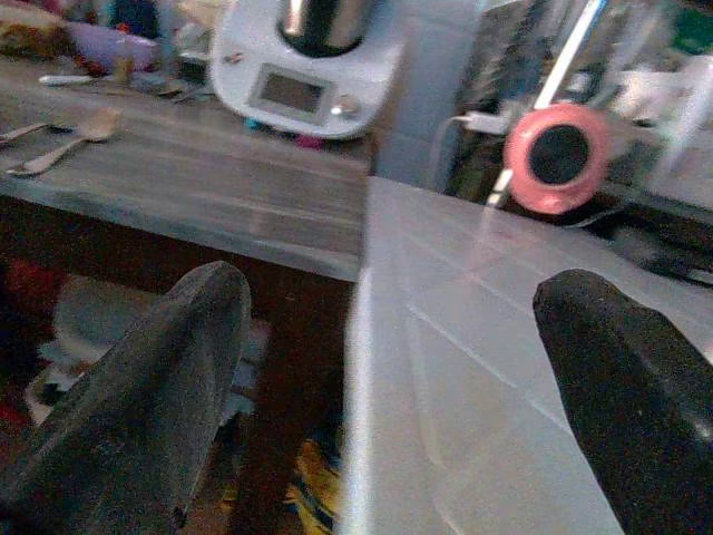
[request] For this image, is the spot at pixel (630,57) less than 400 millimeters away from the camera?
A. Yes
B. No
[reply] B.
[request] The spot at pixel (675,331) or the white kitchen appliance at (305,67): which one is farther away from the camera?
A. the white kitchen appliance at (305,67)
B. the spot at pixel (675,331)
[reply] A.
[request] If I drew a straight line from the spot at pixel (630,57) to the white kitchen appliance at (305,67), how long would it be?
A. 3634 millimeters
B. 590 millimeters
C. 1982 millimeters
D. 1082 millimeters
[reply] B.
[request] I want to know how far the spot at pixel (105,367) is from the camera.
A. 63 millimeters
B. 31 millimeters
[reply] A.
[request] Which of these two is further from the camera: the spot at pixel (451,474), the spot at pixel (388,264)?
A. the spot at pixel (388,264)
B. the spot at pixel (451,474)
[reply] A.
